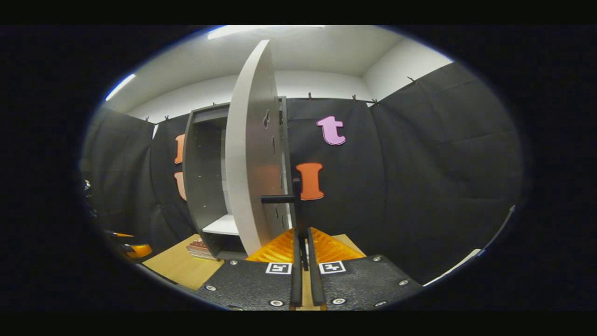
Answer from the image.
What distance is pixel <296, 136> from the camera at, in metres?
0.966 m

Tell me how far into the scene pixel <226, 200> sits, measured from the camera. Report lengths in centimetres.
77.9 cm

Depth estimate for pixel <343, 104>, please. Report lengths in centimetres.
96.0 cm

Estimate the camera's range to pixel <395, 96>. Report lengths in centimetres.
73.6 cm

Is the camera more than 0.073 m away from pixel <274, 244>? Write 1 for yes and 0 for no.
1

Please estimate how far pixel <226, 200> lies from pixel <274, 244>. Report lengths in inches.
31.4 in

